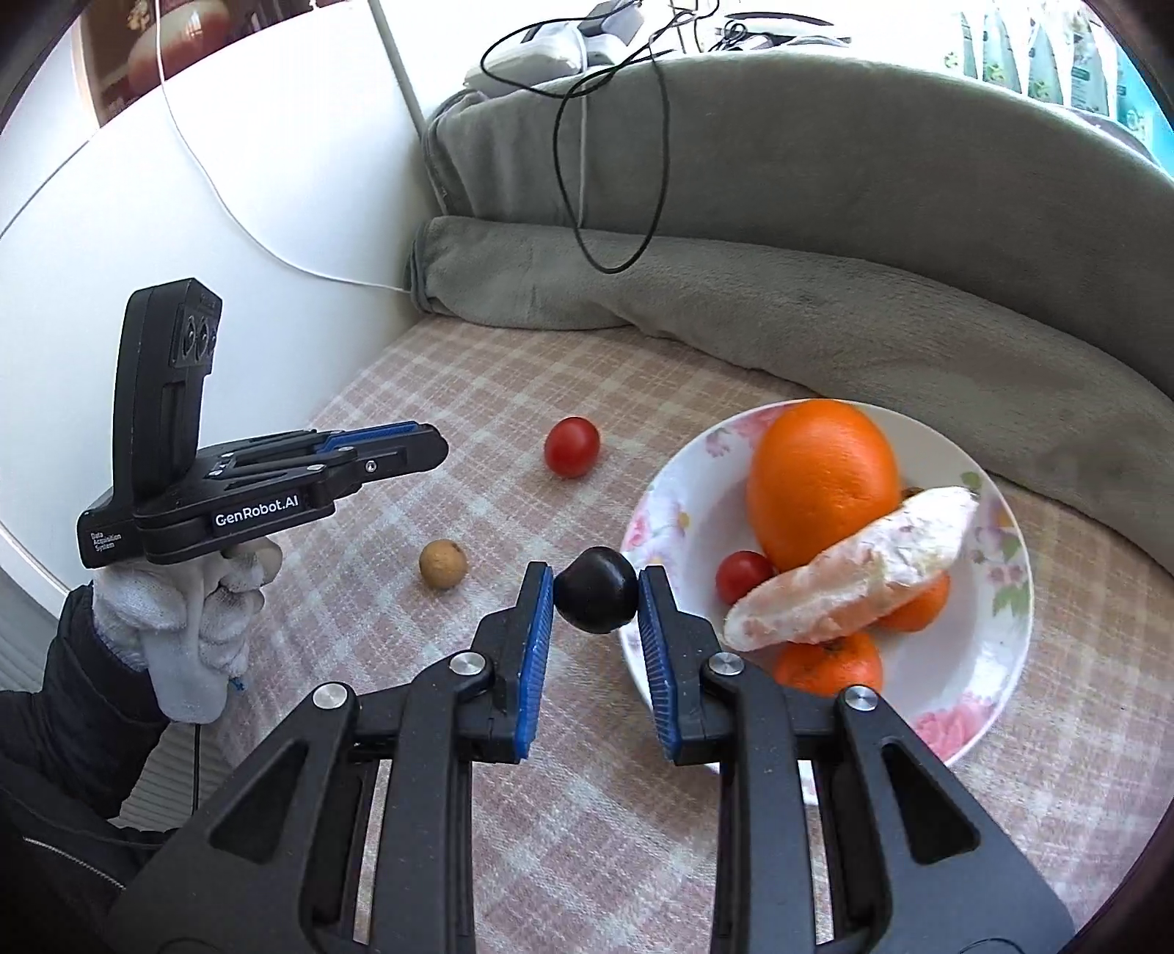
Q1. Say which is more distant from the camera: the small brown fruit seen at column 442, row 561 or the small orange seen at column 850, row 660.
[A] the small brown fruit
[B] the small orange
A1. [A] the small brown fruit

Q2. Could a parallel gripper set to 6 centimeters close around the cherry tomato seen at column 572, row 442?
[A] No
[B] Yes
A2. [B] Yes

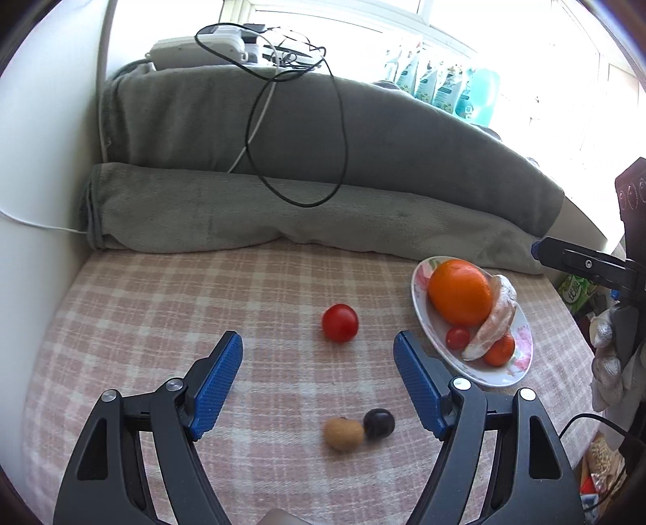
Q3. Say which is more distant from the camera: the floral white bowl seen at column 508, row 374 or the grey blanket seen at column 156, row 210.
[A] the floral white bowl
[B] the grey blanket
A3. [B] the grey blanket

